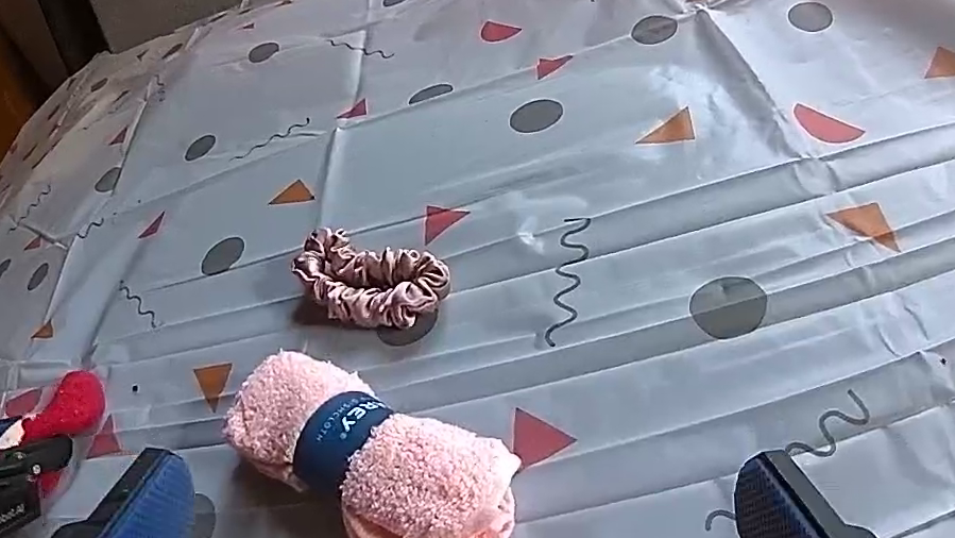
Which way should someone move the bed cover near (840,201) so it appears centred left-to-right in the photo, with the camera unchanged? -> Left.
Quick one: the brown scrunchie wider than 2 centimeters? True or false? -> True.
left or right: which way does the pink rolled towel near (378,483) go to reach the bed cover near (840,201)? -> Right.
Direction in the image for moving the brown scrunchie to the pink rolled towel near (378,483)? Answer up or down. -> Down.
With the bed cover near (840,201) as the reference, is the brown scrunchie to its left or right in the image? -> Left.
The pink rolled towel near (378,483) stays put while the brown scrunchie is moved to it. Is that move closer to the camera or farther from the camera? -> Closer.
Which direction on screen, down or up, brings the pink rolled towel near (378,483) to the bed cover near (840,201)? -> Up.
